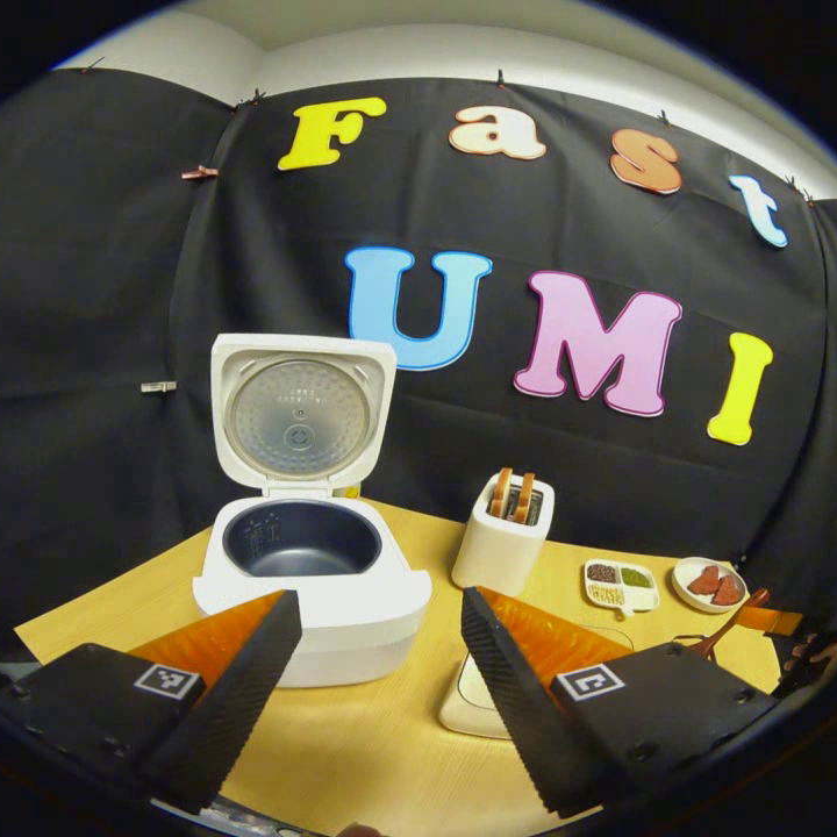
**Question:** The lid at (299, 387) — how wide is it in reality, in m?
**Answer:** Roughly 0.242 meters

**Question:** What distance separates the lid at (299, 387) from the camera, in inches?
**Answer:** Roughly 18.9 inches

